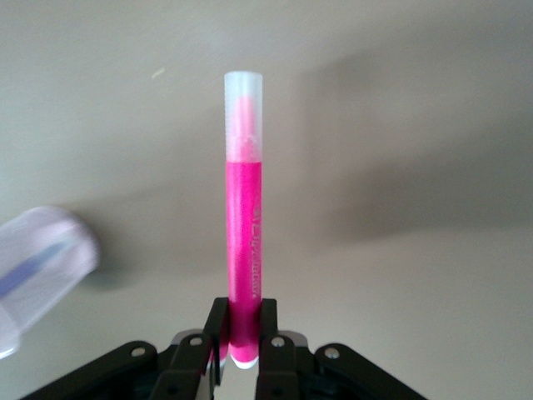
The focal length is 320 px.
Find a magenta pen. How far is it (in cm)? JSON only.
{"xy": [244, 217], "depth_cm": 13.5}
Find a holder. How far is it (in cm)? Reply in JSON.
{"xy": [38, 271], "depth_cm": 25.2}
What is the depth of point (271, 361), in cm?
10.6
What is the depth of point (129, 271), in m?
0.316
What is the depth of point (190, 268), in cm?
29.7
